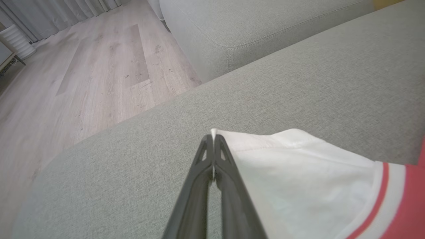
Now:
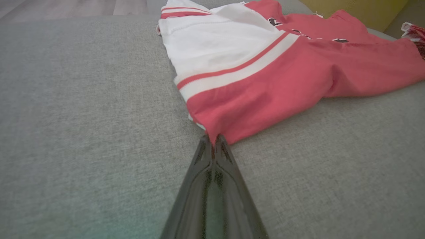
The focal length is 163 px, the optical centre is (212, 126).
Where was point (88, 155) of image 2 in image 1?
out of view
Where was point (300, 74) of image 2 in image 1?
out of view
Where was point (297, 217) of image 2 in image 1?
out of view
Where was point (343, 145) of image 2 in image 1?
out of view
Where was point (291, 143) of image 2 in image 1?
out of view
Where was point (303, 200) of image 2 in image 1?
out of view
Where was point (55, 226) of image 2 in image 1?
out of view
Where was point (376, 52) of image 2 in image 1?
out of view
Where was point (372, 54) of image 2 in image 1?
out of view
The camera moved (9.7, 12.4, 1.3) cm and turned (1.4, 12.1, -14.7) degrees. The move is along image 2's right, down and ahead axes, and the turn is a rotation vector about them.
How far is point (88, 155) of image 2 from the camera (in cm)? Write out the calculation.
Same point in image 1: out of view, so can't triangulate
Estimated depth ≈ 9.0 cm
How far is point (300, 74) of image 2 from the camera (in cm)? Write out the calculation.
Same point in image 1: out of view, so can't triangulate
Estimated depth ≈ 12.6 cm
